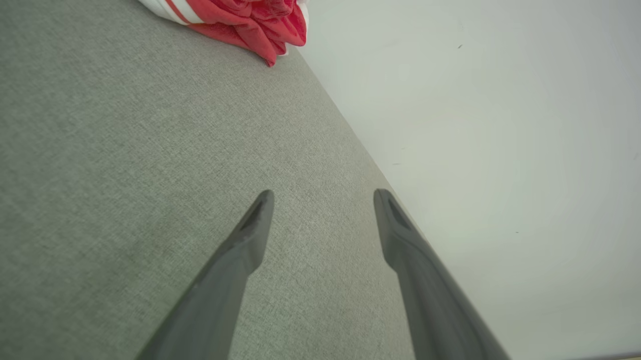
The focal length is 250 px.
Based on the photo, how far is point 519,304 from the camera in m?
0.873

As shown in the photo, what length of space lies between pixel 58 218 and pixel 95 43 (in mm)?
112

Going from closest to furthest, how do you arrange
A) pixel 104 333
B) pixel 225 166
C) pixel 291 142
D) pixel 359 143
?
pixel 104 333 → pixel 225 166 → pixel 291 142 → pixel 359 143

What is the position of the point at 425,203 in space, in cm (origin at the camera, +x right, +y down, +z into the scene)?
(31.1, 3.8, 72.2)

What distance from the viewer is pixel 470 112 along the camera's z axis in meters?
0.566

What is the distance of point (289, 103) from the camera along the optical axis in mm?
282

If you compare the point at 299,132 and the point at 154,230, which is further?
the point at 299,132

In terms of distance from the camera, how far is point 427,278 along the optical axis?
66 mm

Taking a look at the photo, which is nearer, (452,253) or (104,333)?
(104,333)

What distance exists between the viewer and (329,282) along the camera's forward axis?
218 mm

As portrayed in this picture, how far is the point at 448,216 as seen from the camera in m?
0.732

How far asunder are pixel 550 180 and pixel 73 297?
0.879 m

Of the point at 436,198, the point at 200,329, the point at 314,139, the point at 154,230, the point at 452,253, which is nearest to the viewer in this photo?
the point at 200,329

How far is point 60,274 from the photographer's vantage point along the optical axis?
0.101 metres

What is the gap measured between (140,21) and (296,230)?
0.649 ft

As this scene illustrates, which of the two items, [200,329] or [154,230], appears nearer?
[200,329]

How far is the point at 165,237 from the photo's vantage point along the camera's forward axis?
0.444 ft

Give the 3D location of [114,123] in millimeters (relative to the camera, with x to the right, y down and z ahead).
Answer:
(-119, -39, 134)

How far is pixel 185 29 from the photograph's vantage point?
19.9cm

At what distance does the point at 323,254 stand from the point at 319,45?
510 millimetres

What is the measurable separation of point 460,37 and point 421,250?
0.599 meters

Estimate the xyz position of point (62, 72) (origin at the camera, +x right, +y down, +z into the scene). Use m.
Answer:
(-0.141, -0.065, 0.123)

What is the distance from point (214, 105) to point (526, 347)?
57.82 inches
